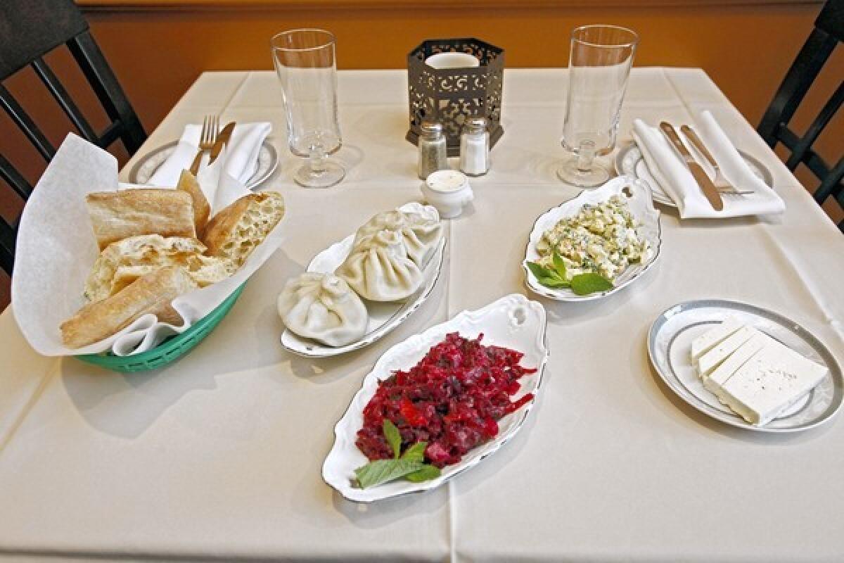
What's the range from the camera to the folded napkin near (x=687, y=183)? In mm, please. Number only.

921

What depth does the camera see the green plastic basket near (x=165, y=346) at? In mm, please. Number only.

706

Work out how far the white parchment paper liner is from the camera's viewpoint. In mm, please. Number only.

778

Checking: how far is the shredded beet from my camera right now? In mm, please. Number only.

653

distance from camera to the surface at (x=468, y=258)? In mm, please. Number only.

854

Checking: how far is the white parchment paper liner near (x=77, y=250) from the green plastic basket near (x=165, y=346)? In mm, please. Number only.

157

